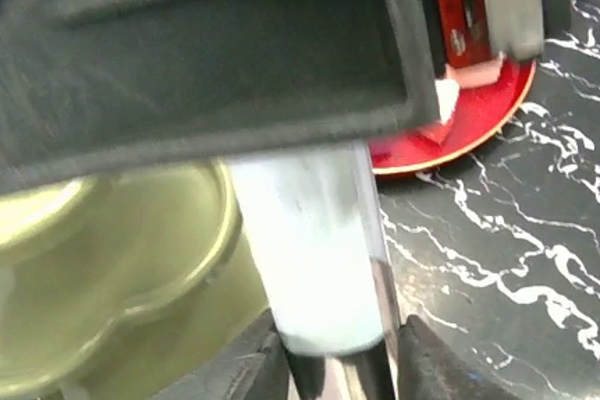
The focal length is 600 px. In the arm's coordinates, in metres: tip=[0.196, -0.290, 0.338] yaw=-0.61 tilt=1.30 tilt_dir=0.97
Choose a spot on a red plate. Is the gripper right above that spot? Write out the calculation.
Red plate: pixel (408, 154)
Where the gripper would land: (341, 322)
Gap right in the picture ≈ 0.049 m
Gap up in the picture ≈ 0.258 m
Picture right, in the arm's axes = (cos(yaw), sin(yaw)) = (cos(-0.61), sin(-0.61)) = (0.820, -0.573)
Picture up, in the arm's axes = (-sin(yaw), cos(yaw)) = (0.573, 0.820)
Move = gap right × picture right + gap up × picture up = 0.049 × (0.820, -0.573) + 0.258 × (0.573, 0.820) = (0.188, 0.183) m
Target = tip + move = (0.196, -0.290) + (0.188, 0.183) = (0.384, -0.107) m
Distance to move = √(0.188² + 0.183²) = 0.262 m
Lined up (within 0.02 m)? 0.262 ≥ 0.02, so no
